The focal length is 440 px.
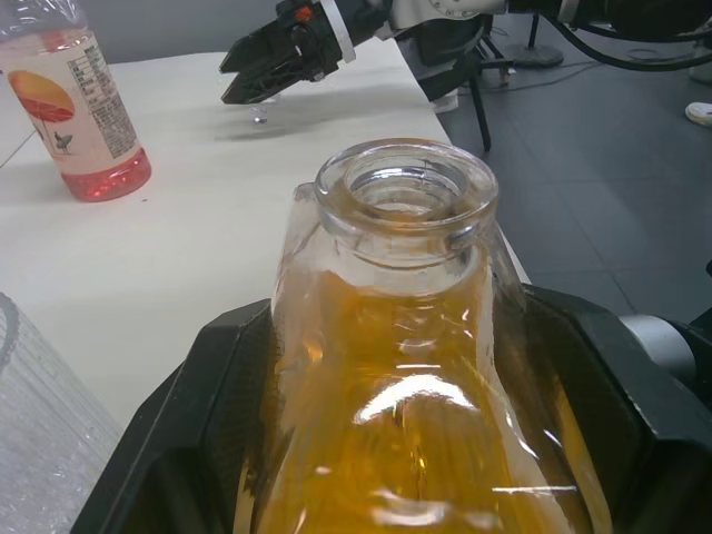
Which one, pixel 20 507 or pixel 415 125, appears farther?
pixel 415 125

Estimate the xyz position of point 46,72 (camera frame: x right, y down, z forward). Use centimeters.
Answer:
(-19.4, -12.2, 27.4)

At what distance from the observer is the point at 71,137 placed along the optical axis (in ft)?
0.984

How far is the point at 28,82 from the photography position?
0.907 ft

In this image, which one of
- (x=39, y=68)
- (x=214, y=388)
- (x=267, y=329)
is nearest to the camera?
(x=214, y=388)

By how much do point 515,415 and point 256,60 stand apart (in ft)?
1.220

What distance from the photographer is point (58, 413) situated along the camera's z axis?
123mm

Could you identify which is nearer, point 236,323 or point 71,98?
point 236,323

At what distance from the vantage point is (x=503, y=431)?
7.1cm

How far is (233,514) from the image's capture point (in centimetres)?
6.6

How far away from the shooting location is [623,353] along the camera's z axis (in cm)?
6.5

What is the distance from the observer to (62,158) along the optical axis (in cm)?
31.1

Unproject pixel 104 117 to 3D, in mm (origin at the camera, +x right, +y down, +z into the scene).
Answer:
(-175, -104, 305)

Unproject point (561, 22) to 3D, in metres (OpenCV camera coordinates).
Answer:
(0.163, -0.192, 0.343)

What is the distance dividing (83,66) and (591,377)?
338mm

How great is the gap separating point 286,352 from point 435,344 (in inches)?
1.09

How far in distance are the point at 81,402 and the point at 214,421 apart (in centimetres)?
10.3

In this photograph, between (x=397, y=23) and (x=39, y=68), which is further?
(x=397, y=23)

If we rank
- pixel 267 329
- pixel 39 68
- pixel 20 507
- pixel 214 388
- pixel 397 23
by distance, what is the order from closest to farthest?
pixel 214 388, pixel 267 329, pixel 20 507, pixel 39 68, pixel 397 23

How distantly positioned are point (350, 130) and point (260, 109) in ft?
0.354

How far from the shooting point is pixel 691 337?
0.351 m

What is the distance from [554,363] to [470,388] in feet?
0.050

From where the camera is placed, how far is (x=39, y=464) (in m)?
0.117
